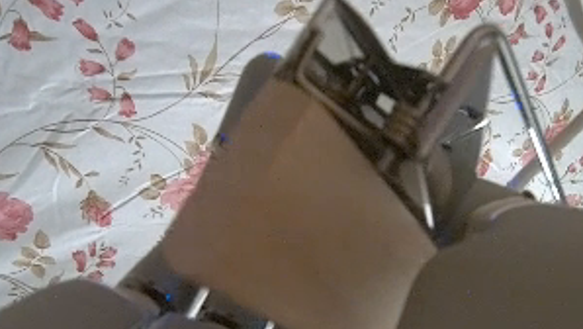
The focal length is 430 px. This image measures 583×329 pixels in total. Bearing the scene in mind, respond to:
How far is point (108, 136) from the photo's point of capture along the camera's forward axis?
20.20 inches

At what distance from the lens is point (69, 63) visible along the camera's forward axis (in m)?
0.47

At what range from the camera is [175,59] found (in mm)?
498

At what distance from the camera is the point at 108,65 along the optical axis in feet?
1.58

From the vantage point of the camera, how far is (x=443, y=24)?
582 millimetres

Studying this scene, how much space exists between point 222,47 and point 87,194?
22.9cm

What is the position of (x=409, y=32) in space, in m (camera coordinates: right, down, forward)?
(0.149, -0.147, 0.572)

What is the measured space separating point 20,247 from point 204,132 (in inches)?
10.36

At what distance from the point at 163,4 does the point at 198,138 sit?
13.9 centimetres

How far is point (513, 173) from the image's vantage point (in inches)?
30.37

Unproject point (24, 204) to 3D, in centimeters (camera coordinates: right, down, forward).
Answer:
(-30.9, 4.7, 52.1)

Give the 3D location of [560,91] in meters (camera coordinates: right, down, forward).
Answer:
(0.434, -0.105, 0.710)

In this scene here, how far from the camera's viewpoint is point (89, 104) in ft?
1.61

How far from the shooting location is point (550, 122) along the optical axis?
2.420ft

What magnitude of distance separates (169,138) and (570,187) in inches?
30.26

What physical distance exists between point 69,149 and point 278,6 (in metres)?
0.27

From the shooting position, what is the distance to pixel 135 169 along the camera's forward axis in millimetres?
543
